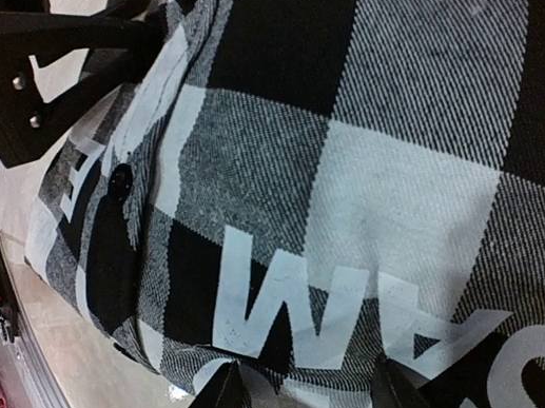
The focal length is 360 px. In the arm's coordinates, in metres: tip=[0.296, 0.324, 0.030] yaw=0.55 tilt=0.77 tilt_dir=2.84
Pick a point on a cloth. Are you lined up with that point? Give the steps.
Cloth: pixel (370, 153)
Going straight down, the gripper lands at: (307, 379)
Gap right in the image ≈ 0.024 m
Gap up in the image ≈ 0.059 m
Image right, in the arm's axes = (cos(yaw), sin(yaw)) = (cos(0.55), sin(0.55)) = (0.853, 0.523)
Image up, in the arm's axes = (-sin(yaw), cos(yaw)) = (-0.523, 0.853)
Move = gap right × image right + gap up × image up = 0.024 × (0.853, 0.523) + 0.059 × (-0.523, 0.853) = (-0.010, 0.063) m
Target = tip + move = (0.296, 0.324) + (-0.010, 0.063) = (0.286, 0.387) m
Length of the move = √((-0.010)² + 0.063²) = 0.064 m
Lined up (within 0.02 m)? 0.064 ≥ 0.02, so no
